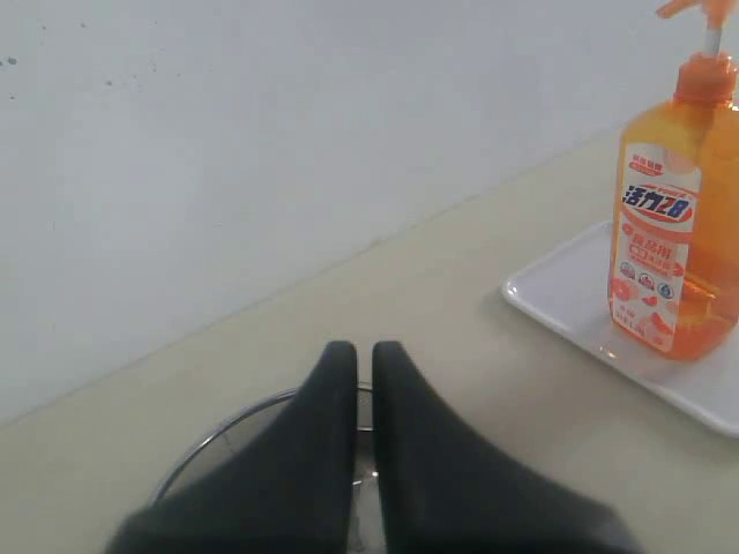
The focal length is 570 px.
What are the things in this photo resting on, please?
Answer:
They are resting on a plain beige surface, like a tabletop.
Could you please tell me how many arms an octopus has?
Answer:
Eight arms
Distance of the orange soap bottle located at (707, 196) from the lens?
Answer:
0.38m, roughly.
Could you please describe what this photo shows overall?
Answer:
An orange pump bottle with a white label stands on a white tray at the right, on a beige surface in front of a pale wall. At the bottom, two dark gripper fingers reach in over a round object with a shiny metal rim.
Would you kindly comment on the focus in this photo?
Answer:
The background items are fairly clear, while the gripper fingers close to the camera are blurry.
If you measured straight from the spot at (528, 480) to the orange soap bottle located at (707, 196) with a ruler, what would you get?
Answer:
Close to 0.39m.
